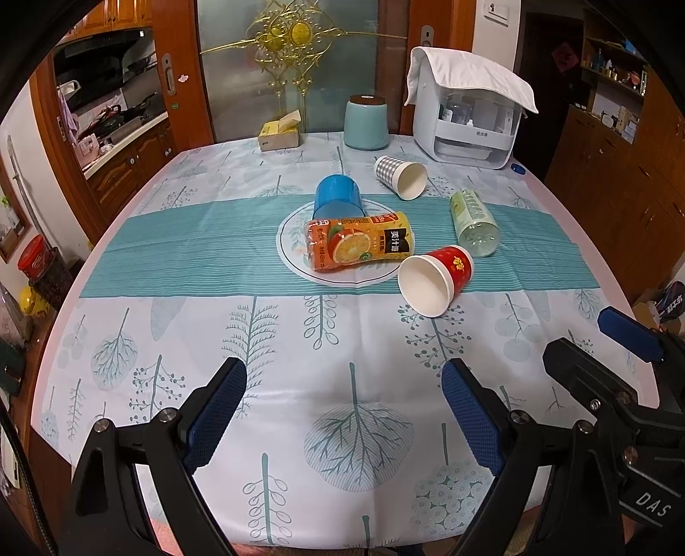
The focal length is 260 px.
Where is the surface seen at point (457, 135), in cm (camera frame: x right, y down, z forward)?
(26.4, -35.1, 48.1)

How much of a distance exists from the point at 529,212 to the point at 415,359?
45.0 centimetres

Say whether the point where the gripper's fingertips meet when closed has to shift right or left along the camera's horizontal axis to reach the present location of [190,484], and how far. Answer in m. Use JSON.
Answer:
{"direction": "left", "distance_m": 0.037}

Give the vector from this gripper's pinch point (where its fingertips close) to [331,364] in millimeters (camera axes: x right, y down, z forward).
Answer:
(-9, 39, 125)

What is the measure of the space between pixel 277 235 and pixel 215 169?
0.34m

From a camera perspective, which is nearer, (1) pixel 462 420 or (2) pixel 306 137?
(1) pixel 462 420

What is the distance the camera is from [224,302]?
29.9 centimetres

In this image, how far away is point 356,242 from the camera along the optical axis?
0.978 ft

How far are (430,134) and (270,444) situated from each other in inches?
25.33

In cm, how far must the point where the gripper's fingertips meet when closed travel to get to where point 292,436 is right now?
13.2

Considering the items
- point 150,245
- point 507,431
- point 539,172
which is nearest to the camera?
point 507,431

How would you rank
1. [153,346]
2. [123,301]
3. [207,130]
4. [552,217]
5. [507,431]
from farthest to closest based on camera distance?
[207,130] → [552,217] → [123,301] → [153,346] → [507,431]

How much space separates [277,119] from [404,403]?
2.643ft

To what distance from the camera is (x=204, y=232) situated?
38.2 centimetres

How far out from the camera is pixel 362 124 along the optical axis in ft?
1.72

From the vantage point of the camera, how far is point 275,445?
0.20 m

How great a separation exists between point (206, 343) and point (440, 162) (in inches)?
24.16

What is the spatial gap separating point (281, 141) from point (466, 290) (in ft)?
1.80

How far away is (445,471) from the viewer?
0.18 meters

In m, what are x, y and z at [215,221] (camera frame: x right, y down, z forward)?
(-0.212, -0.117, 0.400)

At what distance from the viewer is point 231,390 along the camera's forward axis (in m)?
0.10

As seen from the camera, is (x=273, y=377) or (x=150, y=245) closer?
(x=273, y=377)

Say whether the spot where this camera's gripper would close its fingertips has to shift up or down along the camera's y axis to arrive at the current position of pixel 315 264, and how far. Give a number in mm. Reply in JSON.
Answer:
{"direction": "up", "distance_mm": 65}

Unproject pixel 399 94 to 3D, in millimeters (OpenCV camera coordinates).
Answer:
(177, -597, 627)

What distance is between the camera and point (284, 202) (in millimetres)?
429

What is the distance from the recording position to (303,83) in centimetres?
57.5

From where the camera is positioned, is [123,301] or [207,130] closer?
[123,301]
